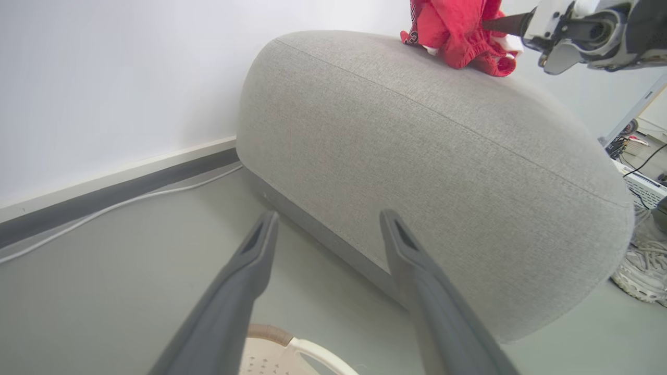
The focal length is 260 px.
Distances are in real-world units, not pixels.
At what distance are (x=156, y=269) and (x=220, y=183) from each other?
24.6 centimetres

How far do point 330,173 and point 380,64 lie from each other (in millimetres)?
153

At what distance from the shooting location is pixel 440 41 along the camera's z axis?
34.2 centimetres

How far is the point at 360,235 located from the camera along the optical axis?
1.150ft

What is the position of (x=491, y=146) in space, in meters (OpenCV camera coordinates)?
(0.157, -0.051, 0.252)

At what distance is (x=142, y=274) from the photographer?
0.38 m

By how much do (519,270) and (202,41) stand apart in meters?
0.58

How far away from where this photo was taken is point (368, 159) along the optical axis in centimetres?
30.6

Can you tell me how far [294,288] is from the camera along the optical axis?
44.2cm

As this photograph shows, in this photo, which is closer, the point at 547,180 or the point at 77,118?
the point at 547,180

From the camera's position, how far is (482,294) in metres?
0.28

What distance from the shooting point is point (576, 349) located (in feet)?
1.61

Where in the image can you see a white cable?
[148,196]

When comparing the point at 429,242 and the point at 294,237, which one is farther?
the point at 294,237

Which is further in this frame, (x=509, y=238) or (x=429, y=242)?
(x=429, y=242)

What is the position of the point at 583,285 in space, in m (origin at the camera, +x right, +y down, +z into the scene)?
(0.246, 0.087, 0.240)

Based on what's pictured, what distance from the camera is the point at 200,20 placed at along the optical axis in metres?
0.41

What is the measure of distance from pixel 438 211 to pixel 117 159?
1.782 feet

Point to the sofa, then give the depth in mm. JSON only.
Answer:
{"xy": [417, 156], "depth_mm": 278}
